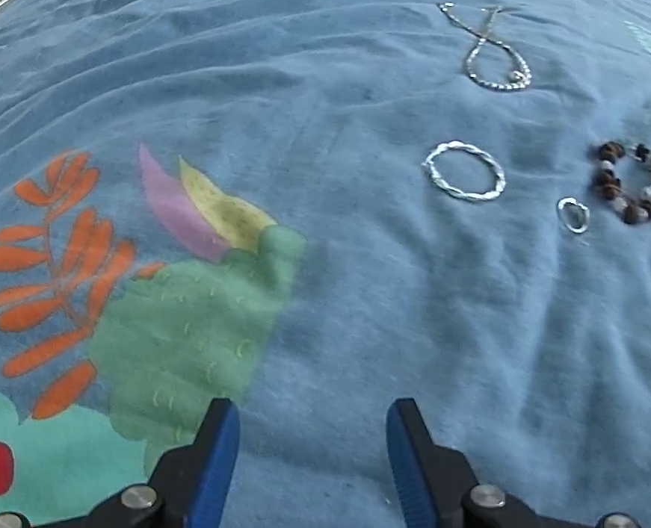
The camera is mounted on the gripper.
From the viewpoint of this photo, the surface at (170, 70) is 267 mm away.
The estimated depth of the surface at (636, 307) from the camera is 177 mm.
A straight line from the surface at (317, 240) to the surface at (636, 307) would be 152 mm long.
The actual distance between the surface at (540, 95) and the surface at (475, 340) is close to 182 mm.
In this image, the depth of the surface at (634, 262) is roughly 191 mm.
